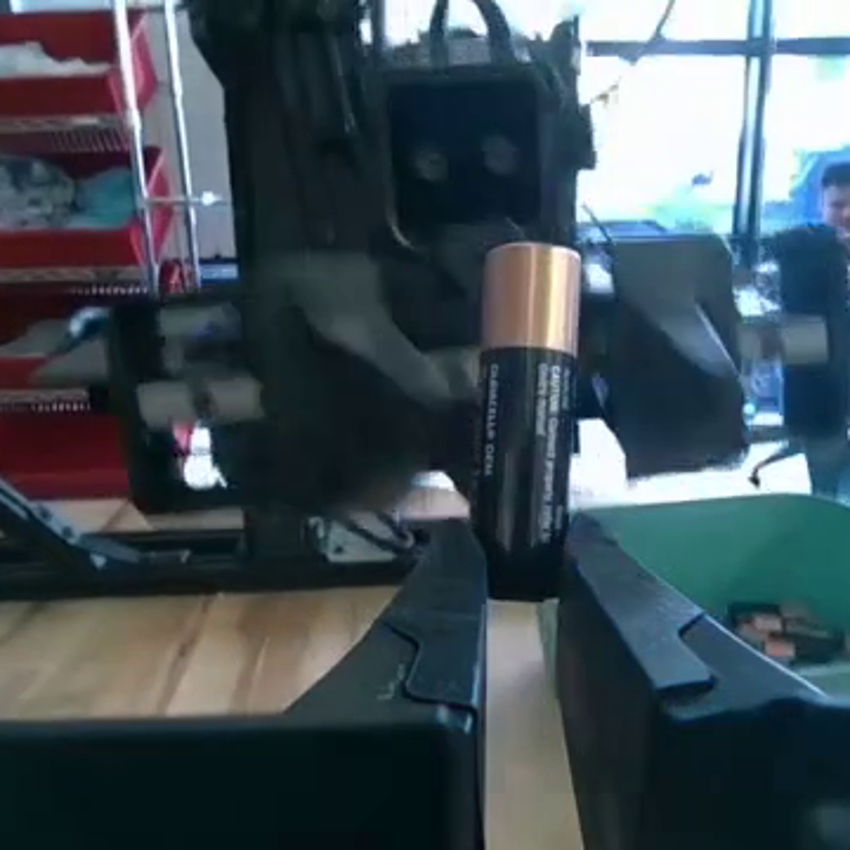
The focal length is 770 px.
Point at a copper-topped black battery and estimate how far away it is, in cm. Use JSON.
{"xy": [532, 272], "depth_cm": 10.4}
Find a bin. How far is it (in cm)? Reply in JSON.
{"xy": [752, 546], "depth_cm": 48.0}
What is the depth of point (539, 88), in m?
0.194
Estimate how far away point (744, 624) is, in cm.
45.6
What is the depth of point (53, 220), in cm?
205.0
